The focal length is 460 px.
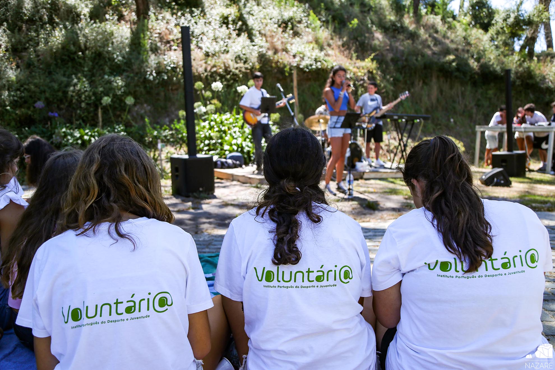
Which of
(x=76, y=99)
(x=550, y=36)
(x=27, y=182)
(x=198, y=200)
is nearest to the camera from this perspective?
(x=27, y=182)

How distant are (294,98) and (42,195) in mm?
7581

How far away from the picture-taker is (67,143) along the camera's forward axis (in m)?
10.2

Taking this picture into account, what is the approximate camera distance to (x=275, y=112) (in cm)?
905

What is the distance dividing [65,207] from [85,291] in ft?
1.25

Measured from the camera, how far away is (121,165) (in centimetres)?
154

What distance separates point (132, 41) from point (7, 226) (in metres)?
11.5

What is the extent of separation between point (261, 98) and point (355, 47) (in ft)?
26.0

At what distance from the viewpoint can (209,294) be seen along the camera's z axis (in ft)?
5.18

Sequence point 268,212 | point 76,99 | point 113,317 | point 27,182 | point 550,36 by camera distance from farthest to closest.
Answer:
point 550,36
point 76,99
point 27,182
point 268,212
point 113,317

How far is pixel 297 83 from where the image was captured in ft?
43.1

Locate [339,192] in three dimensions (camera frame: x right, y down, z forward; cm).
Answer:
(92, 11, 674)

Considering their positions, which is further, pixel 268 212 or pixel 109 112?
pixel 109 112

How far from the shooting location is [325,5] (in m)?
16.4

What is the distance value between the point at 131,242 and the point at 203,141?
859 centimetres

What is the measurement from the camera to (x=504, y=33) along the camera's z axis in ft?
56.4

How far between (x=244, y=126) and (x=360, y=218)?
544cm

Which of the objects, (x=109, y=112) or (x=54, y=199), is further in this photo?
(x=109, y=112)

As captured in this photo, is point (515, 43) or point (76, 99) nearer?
point (76, 99)

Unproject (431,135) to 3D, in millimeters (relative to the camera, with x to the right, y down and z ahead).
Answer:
(4655, -1495, 13781)

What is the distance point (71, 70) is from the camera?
469 inches

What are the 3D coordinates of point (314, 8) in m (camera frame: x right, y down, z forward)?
(1.30, -6.20, 16.05)

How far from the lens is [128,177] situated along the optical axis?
155cm
